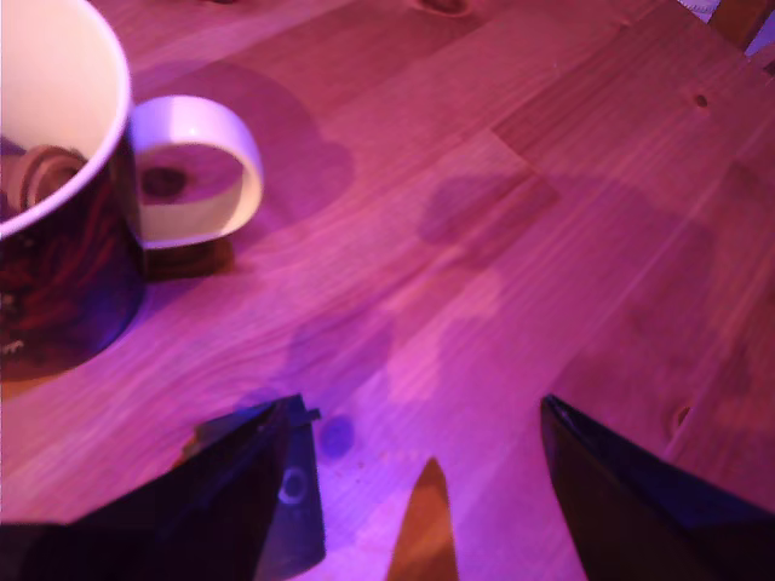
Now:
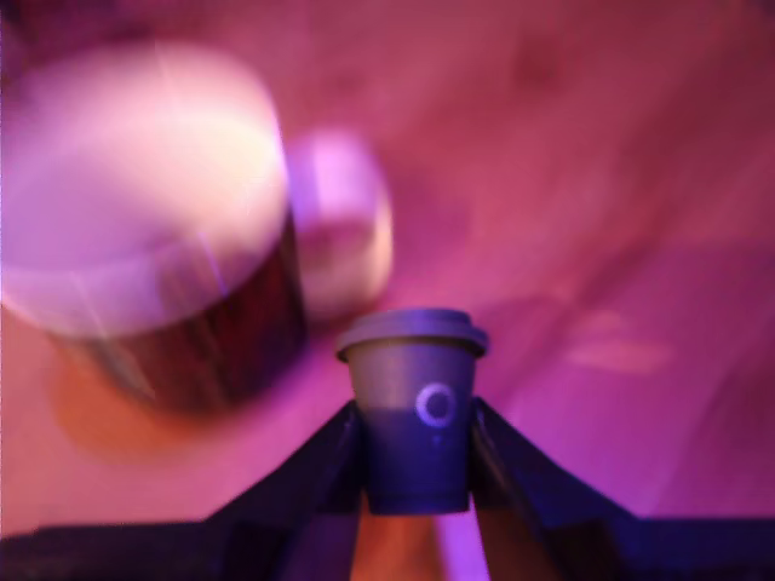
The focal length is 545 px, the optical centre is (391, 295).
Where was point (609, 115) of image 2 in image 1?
[481, 72]
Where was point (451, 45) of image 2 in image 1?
out of view
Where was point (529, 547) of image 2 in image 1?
on the gripper
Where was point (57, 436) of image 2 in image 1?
out of view
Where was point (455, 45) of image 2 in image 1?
out of view
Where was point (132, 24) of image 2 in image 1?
out of view
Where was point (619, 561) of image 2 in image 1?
on the gripper
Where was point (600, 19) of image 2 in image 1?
out of view
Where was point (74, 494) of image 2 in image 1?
out of view
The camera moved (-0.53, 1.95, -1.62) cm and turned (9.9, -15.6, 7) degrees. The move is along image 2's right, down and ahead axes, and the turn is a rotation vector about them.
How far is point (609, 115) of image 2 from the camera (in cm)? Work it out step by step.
Same point in image 1: (481, 72)
Lens distortion: small
Corrected for the turn = (481, 72) rotated by (-9.9, 15.6, -7) degrees = (611, 145)
Disparity in y = 145 - 115 = 30 px
Pixels from centre = 145 - 295 = -150 px
Depth = (focal length × move down - pixels from centre × move ahead) / disparity = (545 × 1.95 - (-150) × (-1.62)) / 30 = (1062.75 - 243) / 30 = 819.75 / 30 = 27.3 cm
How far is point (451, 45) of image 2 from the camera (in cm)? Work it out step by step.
Same point in image 1: out of view, so can't triangulate
Depth by eye ≈ 31.5 cm
